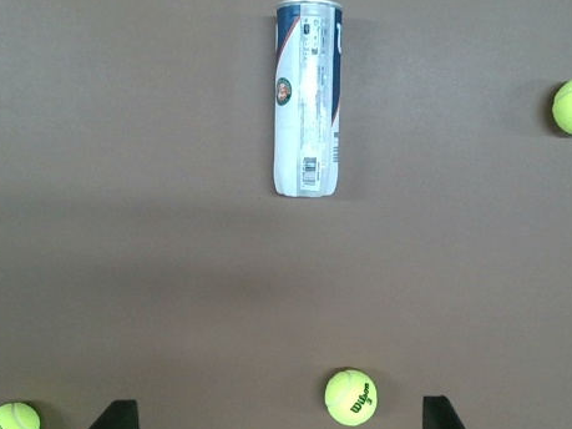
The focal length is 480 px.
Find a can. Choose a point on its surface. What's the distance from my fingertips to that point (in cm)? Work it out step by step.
Where the fingertips would meet: at (281, 404), depth ≈ 16.4 cm
Can: at (308, 99), depth ≈ 52.3 cm
Ahead = object depth - fingertip depth = 52.3 - 16.4 = 35.9 cm
Right of the fingertips ≈ 0.5 cm
Down from the fingertips ≈ -20.0 cm
Total distance = √(ahead² + right² + down²) = √(35.9² + 0.5² + (-20.0)²) = 41.1 cm
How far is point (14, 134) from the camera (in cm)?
60.0
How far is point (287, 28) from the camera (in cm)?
51.7
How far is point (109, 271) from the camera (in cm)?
63.6
